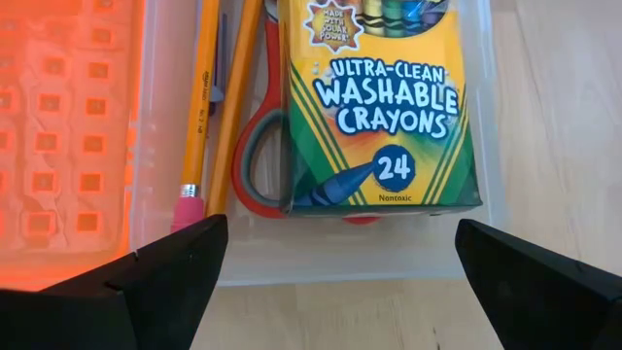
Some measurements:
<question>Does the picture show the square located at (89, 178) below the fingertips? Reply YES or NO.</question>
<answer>NO.</answer>
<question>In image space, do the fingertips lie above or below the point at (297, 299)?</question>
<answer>Above.</answer>
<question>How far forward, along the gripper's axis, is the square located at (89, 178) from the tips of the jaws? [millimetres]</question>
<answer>32</answer>
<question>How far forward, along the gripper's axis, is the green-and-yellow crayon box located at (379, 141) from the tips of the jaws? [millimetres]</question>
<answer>9</answer>
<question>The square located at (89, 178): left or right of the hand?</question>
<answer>left</answer>
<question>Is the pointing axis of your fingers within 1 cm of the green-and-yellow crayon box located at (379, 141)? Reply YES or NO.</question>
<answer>NO.</answer>
